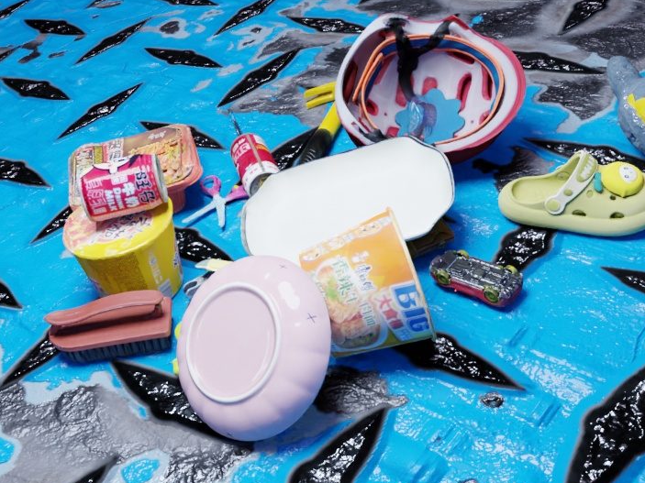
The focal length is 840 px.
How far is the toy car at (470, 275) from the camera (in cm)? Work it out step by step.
Edges: (430, 263), (519, 291)
True span parallel to the image plane ≈ 10.5 cm
Span in the image = √((519 − 430)² + (291 − 263)²) = 93 px
Distance from the camera = focal length × true span ÷ span in the image = 840 × 10.5 ÷ 93 = 94.8 cm
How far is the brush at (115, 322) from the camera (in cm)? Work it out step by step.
Edges: (47, 335), (171, 316)
True span parallel to the image plane ≈ 14.5 cm
Span in the image = √((171 − 47)² + (335 − 316)²) = 125 px
Distance from the camera = focal length × true span ÷ span in the image = 840 × 14.5 ÷ 125 = 97.4 cm
